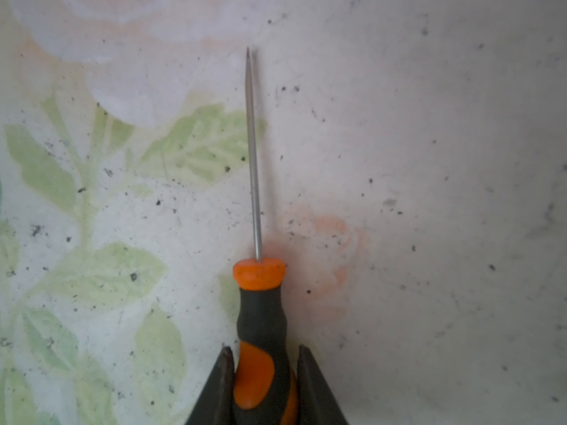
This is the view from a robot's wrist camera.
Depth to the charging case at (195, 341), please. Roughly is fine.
No charging case visible.

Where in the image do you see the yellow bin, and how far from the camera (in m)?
No yellow bin visible.

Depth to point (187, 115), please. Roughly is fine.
~0.10 m.

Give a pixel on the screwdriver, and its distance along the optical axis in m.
(262, 319), 0.08 m

